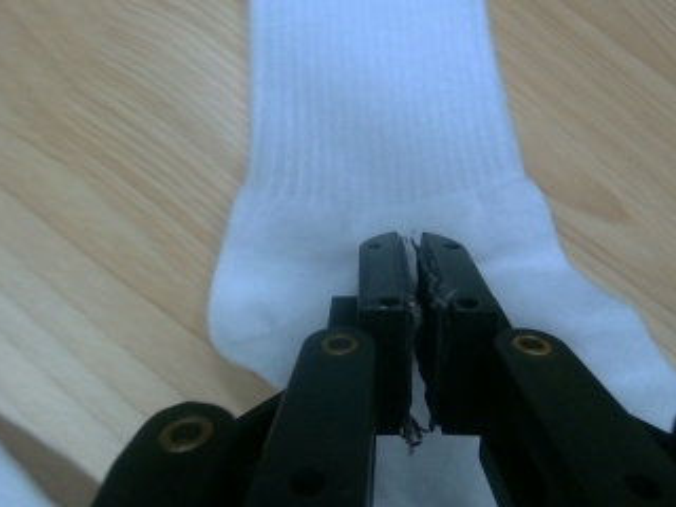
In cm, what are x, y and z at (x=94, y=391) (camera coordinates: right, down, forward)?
(-5.3, 3.0, 10.2)

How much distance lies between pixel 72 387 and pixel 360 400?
0.074m

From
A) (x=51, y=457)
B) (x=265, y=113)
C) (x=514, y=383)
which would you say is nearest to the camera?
(x=514, y=383)

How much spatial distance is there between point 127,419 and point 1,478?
0.023 meters

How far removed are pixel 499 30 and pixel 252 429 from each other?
0.136m

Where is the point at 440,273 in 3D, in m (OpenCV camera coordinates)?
(0.019, 0.004, 0.084)

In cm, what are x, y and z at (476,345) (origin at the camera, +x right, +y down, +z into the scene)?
(2.3, 1.5, 7.4)

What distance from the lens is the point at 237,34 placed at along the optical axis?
5.11 inches

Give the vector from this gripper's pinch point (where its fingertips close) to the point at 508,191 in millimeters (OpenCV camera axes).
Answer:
(31, -23, 10)

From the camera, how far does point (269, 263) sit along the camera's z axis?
114 mm

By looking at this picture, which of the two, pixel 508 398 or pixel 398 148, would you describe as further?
pixel 398 148

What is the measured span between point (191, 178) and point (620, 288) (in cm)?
11.8

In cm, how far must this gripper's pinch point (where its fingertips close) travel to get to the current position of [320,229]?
2.4

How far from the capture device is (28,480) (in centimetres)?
9.5

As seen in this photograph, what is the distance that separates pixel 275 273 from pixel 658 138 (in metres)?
0.124

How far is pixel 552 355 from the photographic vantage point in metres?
0.066

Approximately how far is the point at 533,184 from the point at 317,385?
9.4 centimetres

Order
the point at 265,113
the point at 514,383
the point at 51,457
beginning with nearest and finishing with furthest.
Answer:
the point at 514,383 → the point at 51,457 → the point at 265,113

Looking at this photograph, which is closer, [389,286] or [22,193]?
[389,286]

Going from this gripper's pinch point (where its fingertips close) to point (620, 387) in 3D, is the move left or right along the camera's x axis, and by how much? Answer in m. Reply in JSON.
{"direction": "right", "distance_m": 0.044}

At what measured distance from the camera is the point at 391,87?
0.425 feet

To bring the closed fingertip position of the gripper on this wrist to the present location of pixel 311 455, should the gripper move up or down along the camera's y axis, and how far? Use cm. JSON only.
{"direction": "down", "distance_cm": 1.6}

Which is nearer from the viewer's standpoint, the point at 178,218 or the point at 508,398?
the point at 508,398

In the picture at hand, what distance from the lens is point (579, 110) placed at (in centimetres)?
13.6

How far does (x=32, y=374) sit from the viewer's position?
0.335ft

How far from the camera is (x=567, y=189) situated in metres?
0.128

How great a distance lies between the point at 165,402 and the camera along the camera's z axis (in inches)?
4.07
